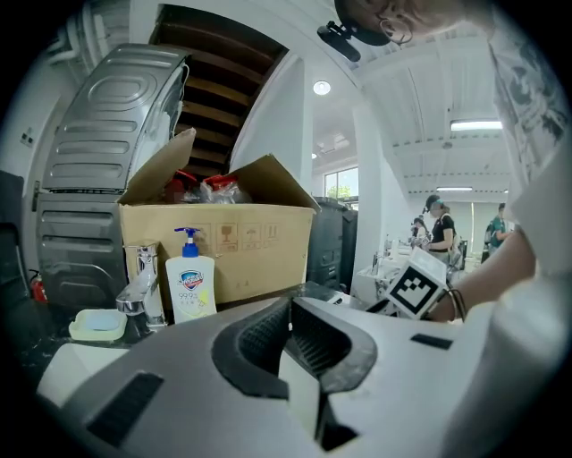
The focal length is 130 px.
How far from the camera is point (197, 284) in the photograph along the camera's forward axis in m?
0.21

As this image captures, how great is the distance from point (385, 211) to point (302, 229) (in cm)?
118.6

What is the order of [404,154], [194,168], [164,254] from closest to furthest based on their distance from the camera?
[164,254], [194,168], [404,154]

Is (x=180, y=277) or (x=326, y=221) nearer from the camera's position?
(x=180, y=277)

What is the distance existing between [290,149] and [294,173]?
0.20 m

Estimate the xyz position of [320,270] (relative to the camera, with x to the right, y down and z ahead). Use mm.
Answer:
(267, 337, 1038)

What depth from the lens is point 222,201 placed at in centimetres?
52.8

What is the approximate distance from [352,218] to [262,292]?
1.37 meters

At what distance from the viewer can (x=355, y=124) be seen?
1.27 metres

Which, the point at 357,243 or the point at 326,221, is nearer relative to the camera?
the point at 326,221

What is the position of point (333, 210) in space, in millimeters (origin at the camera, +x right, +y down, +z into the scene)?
(410, -159, 1142)

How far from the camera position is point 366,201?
3.979 feet

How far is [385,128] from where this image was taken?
1667 mm

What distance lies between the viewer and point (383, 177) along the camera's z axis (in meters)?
1.13

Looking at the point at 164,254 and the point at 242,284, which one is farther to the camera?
the point at 242,284

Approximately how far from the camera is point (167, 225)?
22.3 centimetres

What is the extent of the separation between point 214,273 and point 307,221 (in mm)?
317

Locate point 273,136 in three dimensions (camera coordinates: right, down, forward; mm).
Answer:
(-113, -793, 1022)

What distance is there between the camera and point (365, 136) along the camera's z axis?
1.19 m

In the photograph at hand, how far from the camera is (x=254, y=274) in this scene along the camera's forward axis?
0.36m

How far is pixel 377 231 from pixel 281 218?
3.748 ft

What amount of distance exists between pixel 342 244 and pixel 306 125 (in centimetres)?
115.5

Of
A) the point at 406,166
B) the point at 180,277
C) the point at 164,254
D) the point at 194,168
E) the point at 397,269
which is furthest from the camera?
the point at 406,166
